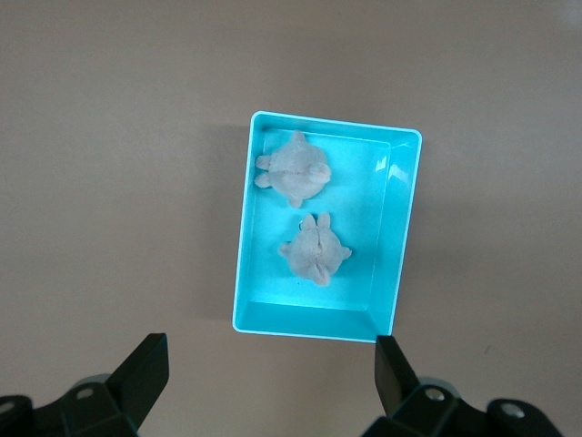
**gripper pushed 20 cm where it points... still short of the small grey plush toy at 316,254? Yes or no?**
yes

**Left/right offset of the small grey plush toy at 316,254 with respect to the end effector? Roughly is fine. Reply in plain English.**
Roughly 4 cm to the right for the small grey plush toy at 316,254.

